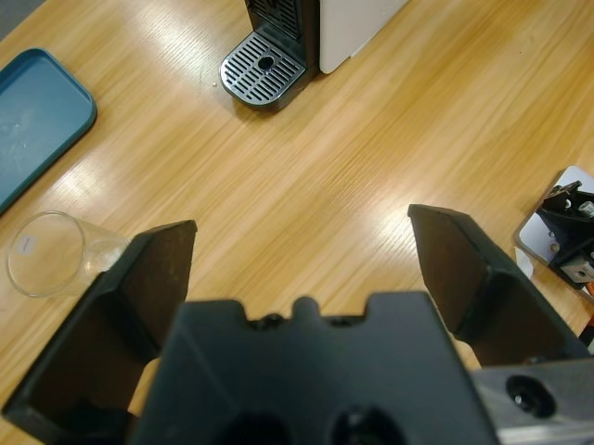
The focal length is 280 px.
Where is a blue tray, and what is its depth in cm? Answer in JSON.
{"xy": [32, 116], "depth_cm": 33.4}
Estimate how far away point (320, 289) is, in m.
0.285
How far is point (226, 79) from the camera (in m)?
0.307
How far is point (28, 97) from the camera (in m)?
0.340
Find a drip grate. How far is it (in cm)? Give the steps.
Position in the image: (264, 76)
Edge pixels: (235, 94), (281, 49)
Apparent size = sqrt((281 - 235)^2 + (94 - 49)^2) = 64 px
Physical size: about 7.4 cm
Distance = focal length * physical size / apparent size = 280 * 7.4 / 64 = 32.4 cm
